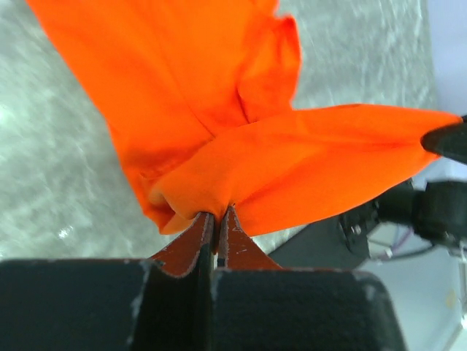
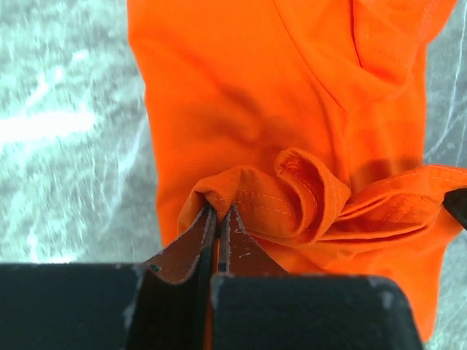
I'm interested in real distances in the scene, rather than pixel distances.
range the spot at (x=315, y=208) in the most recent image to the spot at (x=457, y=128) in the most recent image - 19 centimeters
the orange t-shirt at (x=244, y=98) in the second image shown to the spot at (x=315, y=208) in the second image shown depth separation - 4 centimeters
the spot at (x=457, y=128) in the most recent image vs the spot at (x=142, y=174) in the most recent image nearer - the spot at (x=142, y=174) in the most recent image
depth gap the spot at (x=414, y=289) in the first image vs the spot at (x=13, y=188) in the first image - 38 centimeters
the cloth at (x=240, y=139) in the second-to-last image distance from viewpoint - 17 centimeters
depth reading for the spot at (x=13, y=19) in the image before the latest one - 20 centimeters
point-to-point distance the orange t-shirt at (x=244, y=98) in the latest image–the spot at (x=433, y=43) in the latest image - 16 centimeters
